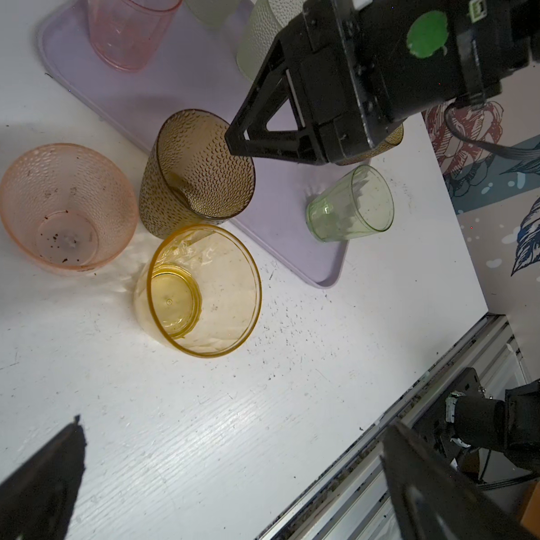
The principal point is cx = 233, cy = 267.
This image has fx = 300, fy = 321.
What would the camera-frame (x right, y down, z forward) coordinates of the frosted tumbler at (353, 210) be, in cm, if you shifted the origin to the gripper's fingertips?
(12.7, -10.2, 22.5)
